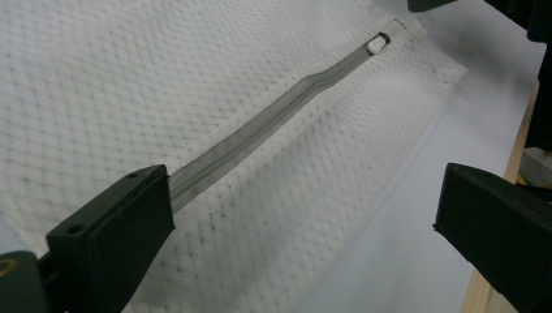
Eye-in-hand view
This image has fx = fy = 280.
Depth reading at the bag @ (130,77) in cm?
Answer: The depth is 15.6 centimeters.
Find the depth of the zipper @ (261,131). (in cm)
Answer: About 16.4 centimeters from the camera.
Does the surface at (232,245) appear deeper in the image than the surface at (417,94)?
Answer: no
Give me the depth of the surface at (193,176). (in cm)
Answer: The depth is 14.1 centimeters.
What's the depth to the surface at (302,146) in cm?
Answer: 16.7 centimeters from the camera.
